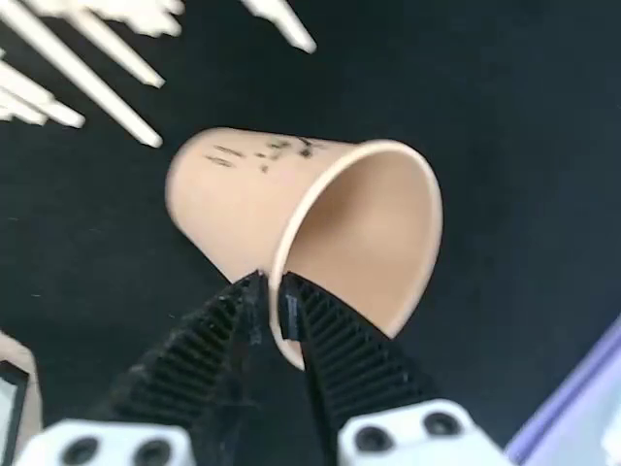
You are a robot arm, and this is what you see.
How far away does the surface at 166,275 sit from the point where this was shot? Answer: About 20.9 centimeters.
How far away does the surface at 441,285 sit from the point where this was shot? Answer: About 25.3 centimeters.
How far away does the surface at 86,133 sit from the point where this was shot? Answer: About 18.1 centimeters.
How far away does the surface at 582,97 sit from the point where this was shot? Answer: About 23.5 centimeters.
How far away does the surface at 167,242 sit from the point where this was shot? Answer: About 20.4 centimeters.
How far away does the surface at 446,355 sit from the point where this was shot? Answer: About 27.1 centimeters.
